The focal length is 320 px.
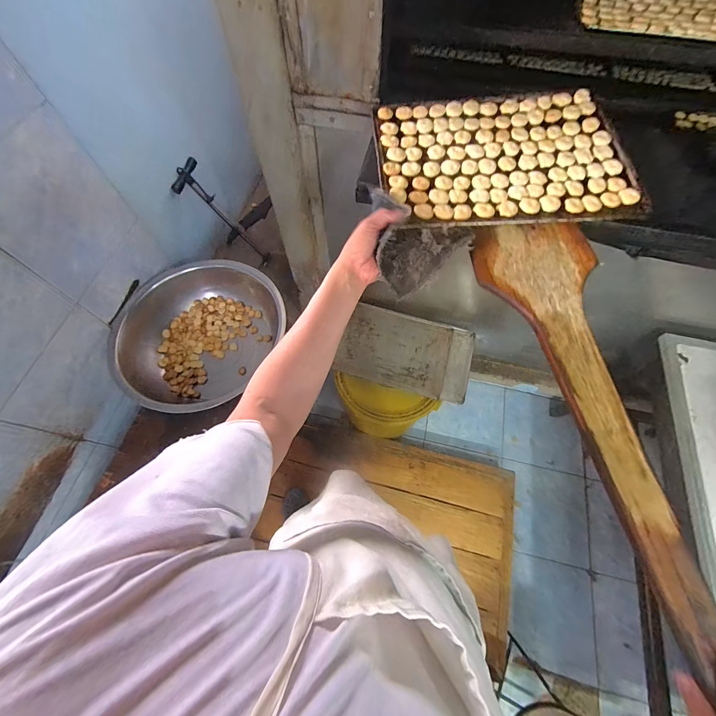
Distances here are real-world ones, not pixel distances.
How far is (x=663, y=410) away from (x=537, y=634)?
1113 mm

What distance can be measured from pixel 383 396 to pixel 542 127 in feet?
2.957

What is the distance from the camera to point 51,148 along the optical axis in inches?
35.57

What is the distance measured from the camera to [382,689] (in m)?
0.204

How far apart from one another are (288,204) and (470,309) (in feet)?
2.862

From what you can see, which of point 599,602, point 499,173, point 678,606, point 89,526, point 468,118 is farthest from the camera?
point 599,602

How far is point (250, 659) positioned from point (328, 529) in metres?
0.290

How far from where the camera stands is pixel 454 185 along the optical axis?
1.850ft

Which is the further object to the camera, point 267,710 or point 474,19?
point 474,19

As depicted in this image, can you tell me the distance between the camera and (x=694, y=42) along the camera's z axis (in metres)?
0.682

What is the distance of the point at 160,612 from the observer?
0.565ft

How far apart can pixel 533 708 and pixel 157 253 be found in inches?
81.87

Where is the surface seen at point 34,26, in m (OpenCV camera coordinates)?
(-0.825, -0.844, 0.806)

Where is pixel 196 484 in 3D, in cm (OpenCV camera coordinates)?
(-12.9, 10.1, 25.2)

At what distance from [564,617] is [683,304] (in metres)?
1.390

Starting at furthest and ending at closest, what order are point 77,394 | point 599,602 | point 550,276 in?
point 599,602
point 77,394
point 550,276

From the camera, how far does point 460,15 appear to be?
2.477ft

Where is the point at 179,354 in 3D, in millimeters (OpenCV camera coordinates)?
(-772, -13, 1373)

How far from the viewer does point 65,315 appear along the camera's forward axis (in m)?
1.065

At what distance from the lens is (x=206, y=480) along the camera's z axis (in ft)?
0.851

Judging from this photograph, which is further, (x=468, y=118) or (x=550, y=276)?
(x=468, y=118)

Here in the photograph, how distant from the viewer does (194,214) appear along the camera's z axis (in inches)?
61.87

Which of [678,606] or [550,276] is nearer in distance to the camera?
[678,606]
